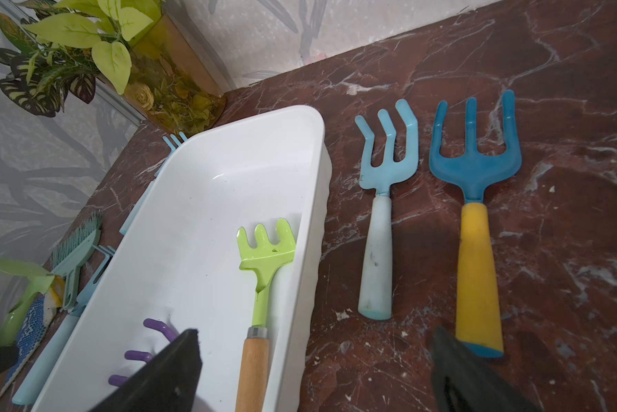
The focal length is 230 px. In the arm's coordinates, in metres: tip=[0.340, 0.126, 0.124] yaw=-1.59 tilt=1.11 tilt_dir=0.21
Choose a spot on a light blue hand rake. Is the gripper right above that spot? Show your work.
Light blue hand rake: pixel (393, 172)
Going straight down, the gripper lands at: (376, 356)
Gap right in the image ≈ 0.042 m
Gap up in the image ≈ 0.152 m
Image right, in the arm's axes = (cos(yaw), sin(yaw)) = (cos(-1.59), sin(-1.59)) = (-0.019, -1.000)
Image up, in the arm's axes = (-sin(yaw), cos(yaw)) = (1.000, -0.019)
Move = gap right · image right + gap up · image up = 0.042 · (-0.019, -1.000) + 0.152 · (1.000, -0.019) = (0.151, -0.045) m
Target = tip + move = (0.340, 0.126) + (0.151, -0.045) = (0.491, 0.081) m
Distance to move = √(0.151² + (-0.045)²) = 0.158 m
Lined up (within 0.02 m)? 0.158 ≥ 0.02, so no
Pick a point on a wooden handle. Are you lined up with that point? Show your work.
Wooden handle: pixel (252, 386)
Going straight down, the gripper lands at: (376, 356)
Gap right in the image ≈ -0.097 m
Gap up in the image ≈ -0.019 m
Image right, in the arm's axes = (cos(yaw), sin(yaw)) = (cos(-1.59), sin(-1.59)) = (-0.019, -1.000)
Image up, in the arm's axes = (-sin(yaw), cos(yaw)) = (1.000, -0.019)
Move = gap right · image right + gap up · image up = -0.097 · (-0.019, -1.000) + (-0.019) · (1.000, -0.019) = (-0.017, 0.097) m
Target = tip + move = (0.340, 0.126) + (-0.017, 0.097) = (0.323, 0.223) m
Distance to move = √((-0.017)² + 0.097²) = 0.098 m
Lined up (within 0.02 m)? 0.098 ≥ 0.02, so no
